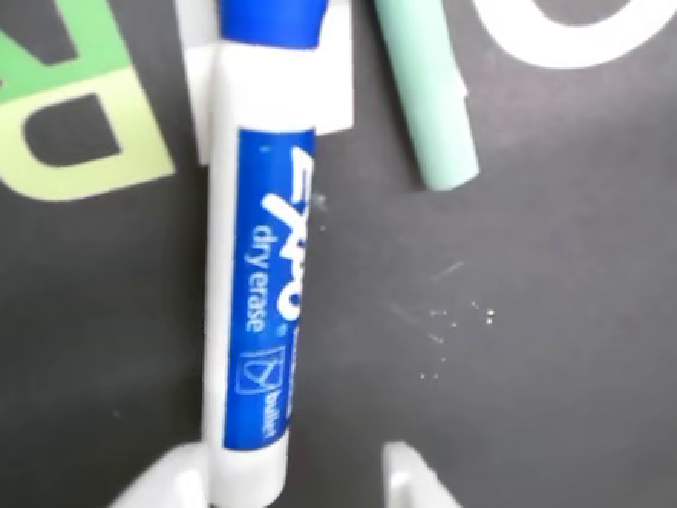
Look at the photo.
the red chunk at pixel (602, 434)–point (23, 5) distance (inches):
no red chunk in view
blue marker pixel:
(265, 213)
pixel of the dark mat:
(599, 349)
camera depth of point (101, 97) (inches):
4
